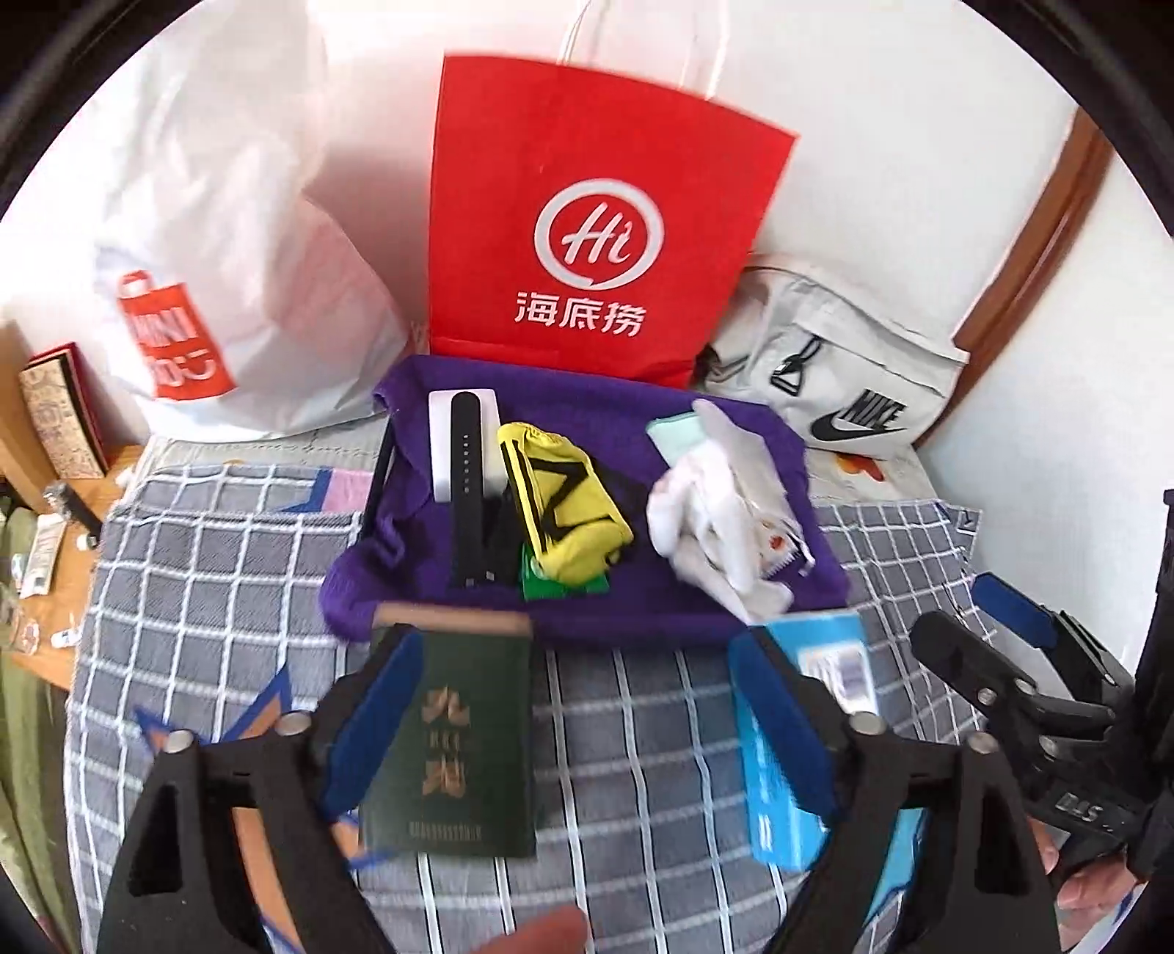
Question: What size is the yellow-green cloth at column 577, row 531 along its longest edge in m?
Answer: 0.113 m

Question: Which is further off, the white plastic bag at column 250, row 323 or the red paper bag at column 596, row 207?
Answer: the red paper bag

